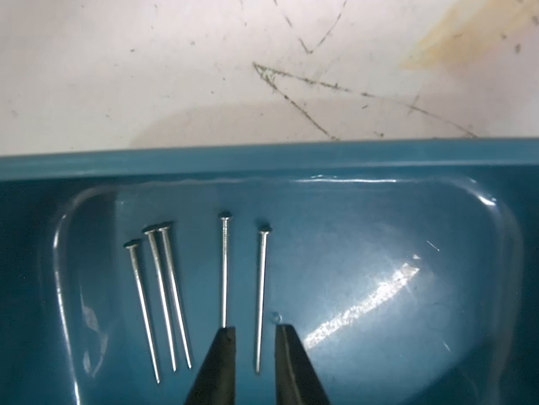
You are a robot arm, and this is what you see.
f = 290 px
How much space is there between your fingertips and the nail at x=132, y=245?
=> Approximately 7.5 centimeters.
